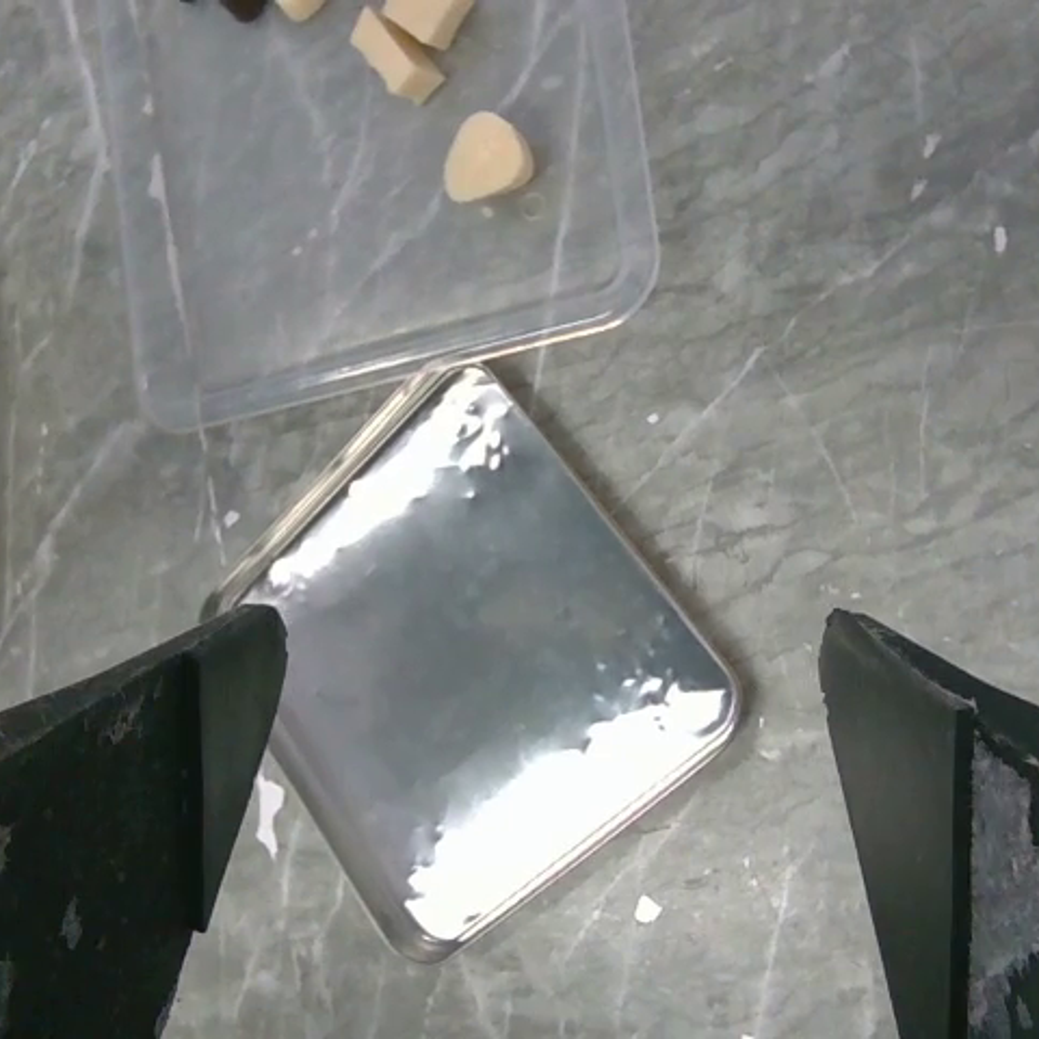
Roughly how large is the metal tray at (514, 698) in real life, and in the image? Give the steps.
Real size ≈ 18.7 cm
Opposite edges: (312, 491), (592, 849)
Apparent size = √((592 - 312)² + (849 - 491)²) = 454 px
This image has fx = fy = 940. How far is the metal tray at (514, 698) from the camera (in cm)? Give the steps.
Depth = focal length × real size / apparent size = 940 × 18.7 / 454 = 38.7 cm
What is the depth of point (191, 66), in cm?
42.9
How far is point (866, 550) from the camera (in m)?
0.316
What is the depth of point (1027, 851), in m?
0.080
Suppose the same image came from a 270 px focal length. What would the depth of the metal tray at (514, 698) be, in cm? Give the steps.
Depth = focal length × real size / apparent size = 270 × 18.7 / 454 = 11.1 cm
